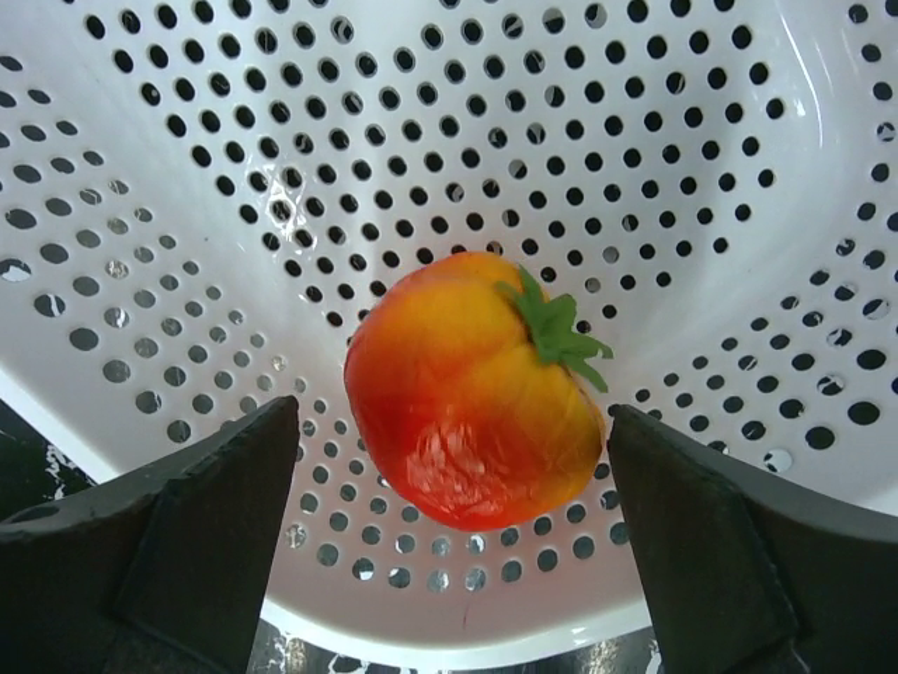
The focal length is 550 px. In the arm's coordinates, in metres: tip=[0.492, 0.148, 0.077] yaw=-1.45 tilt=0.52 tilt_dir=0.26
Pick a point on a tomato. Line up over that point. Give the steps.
Tomato: at (481, 427)
Spot straight below the gripper: (448, 414)
Gap right in the picture ≈ 0.009 m
Gap up in the picture ≈ 0.004 m
Picture right, in the arm's axes = (cos(yaw), sin(yaw)) = (cos(-1.45), sin(-1.45)) = (0.121, -0.993)
Picture up, in the arm's axes = (-sin(yaw), cos(yaw)) = (0.993, 0.121)
Move = gap right · picture right + gap up · picture up = 0.009 · (0.121, -0.993) + 0.004 · (0.993, 0.121) = (0.005, -0.008) m
New position = tip + move = (0.492, 0.148) + (0.005, -0.008) = (0.497, 0.140) m
Length of the move = √(0.005² + (-0.008)²) = 0.009 m
Lined up already (within 0.02 m)? 0.009 < 0.02, so yes
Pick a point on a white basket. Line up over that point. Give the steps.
White basket: at (183, 288)
Spot straight below the gripper: (448, 414)
Gap right in the picture ≈ -0.089 m
Gap up in the picture ≈ 0.026 m
Picture right, in the arm's axes = (cos(yaw), sin(yaw)) = (cos(-1.45), sin(-1.45)) = (0.121, -0.993)
Picture up, in the arm's axes = (-sin(yaw), cos(yaw)) = (0.993, 0.121)
Move = gap right · picture right + gap up · picture up = -0.089 · (0.121, -0.993) + 0.026 · (0.993, 0.121) = (0.015, 0.092) m
New position = tip + move = (0.492, 0.148) + (0.015, 0.092) = (0.507, 0.240) m
Length of the move = √(0.015² + 0.092²) = 0.093 m
Lined up already (within 0.02 m)? 0.093 ≥ 0.02, so no
